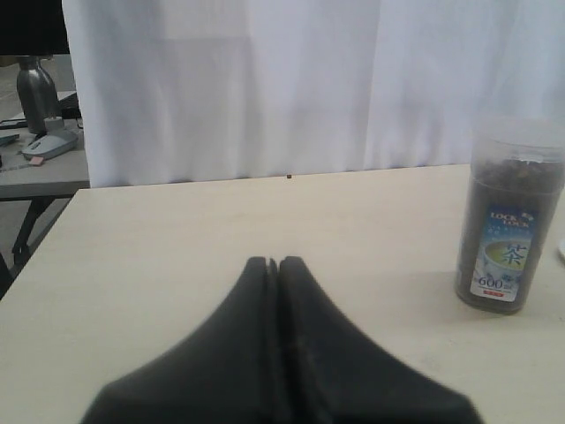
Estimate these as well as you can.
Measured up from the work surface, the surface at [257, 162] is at 0.029 meters.
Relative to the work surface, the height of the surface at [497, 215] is 0.104 meters.
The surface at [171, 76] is 0.167 meters above the work surface.
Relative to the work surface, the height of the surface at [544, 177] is 0.143 meters.
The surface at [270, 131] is 0.079 meters above the work surface.
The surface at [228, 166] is 0.024 meters above the work surface.
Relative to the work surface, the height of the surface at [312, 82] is 0.148 meters.
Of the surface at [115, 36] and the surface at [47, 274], the surface at [115, 36] is higher.
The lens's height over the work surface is 0.288 meters.
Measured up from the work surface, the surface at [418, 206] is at 0.000 meters.
